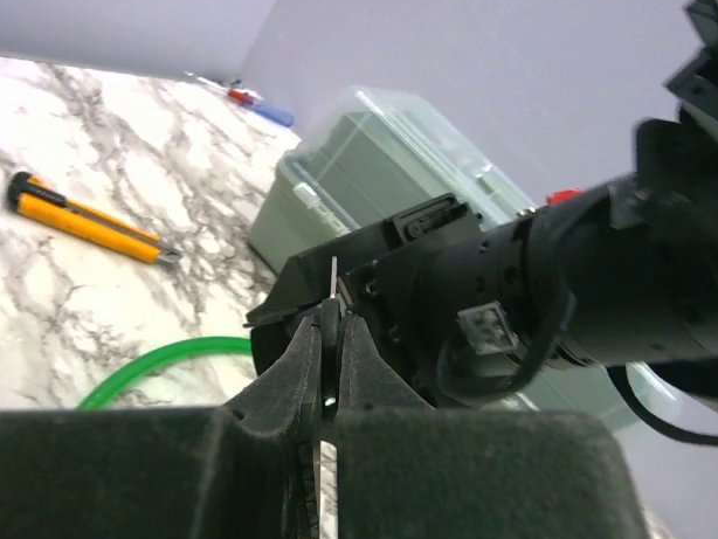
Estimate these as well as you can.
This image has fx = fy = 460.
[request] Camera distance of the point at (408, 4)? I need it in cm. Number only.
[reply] 68
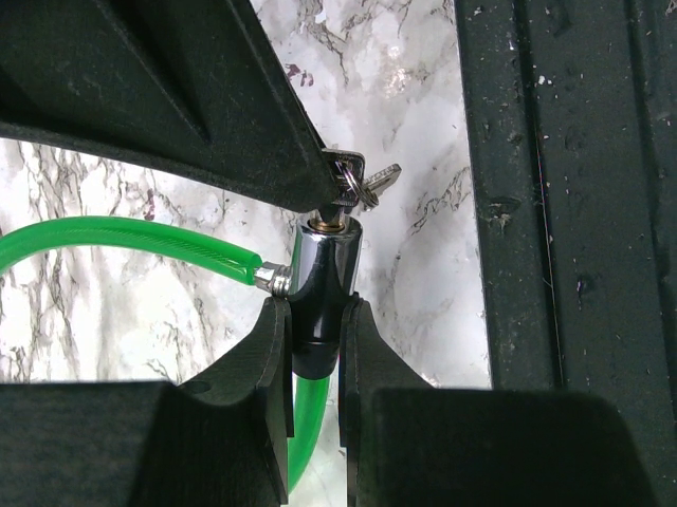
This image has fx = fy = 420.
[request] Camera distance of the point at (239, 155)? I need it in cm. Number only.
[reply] 10
